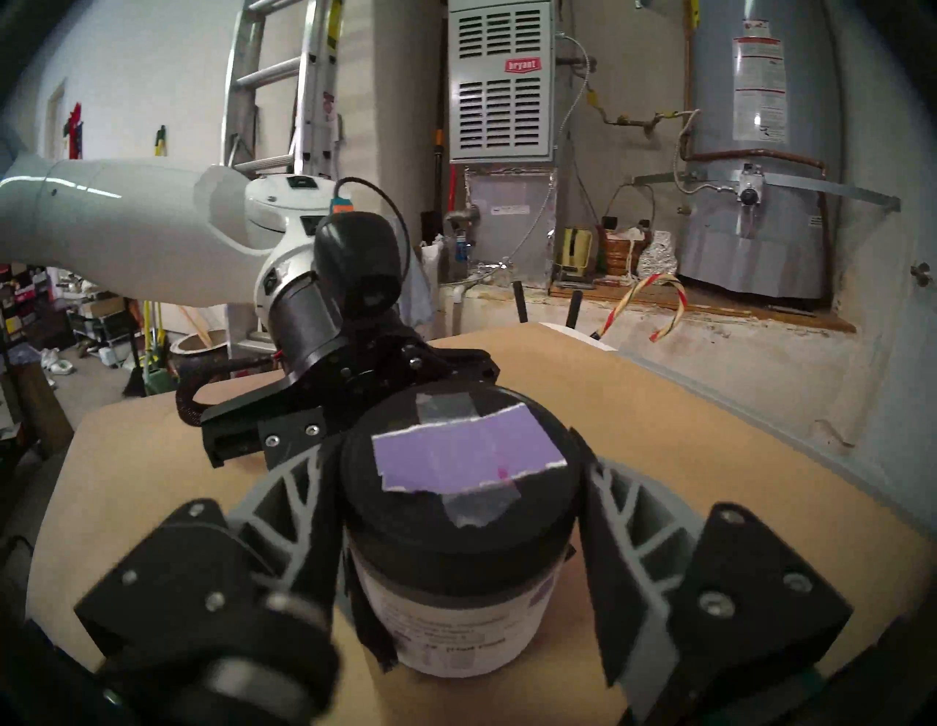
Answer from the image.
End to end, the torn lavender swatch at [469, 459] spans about 52 millimeters.
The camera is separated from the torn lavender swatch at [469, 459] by 99 millimeters.
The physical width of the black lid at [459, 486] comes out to 63 millimeters.
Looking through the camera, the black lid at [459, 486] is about 90 millimeters away.
